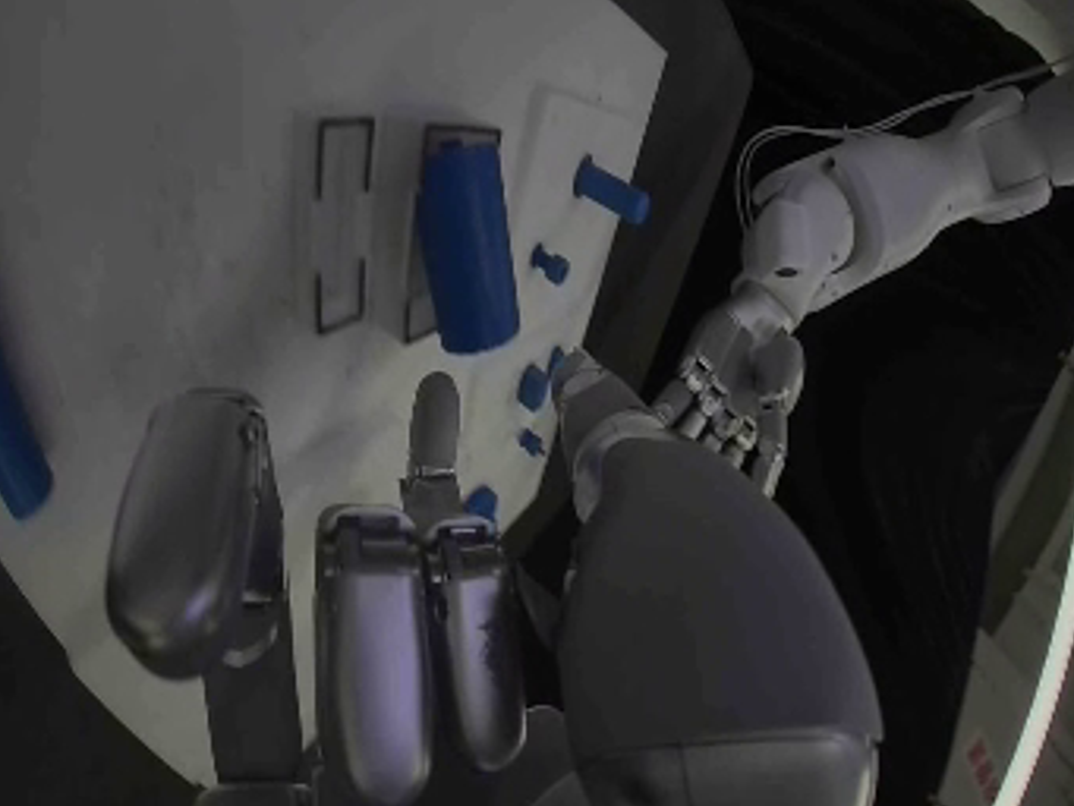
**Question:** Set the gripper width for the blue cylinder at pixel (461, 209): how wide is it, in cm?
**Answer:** 2.9 centimetres

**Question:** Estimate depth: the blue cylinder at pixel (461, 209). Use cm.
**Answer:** 12.8 centimetres

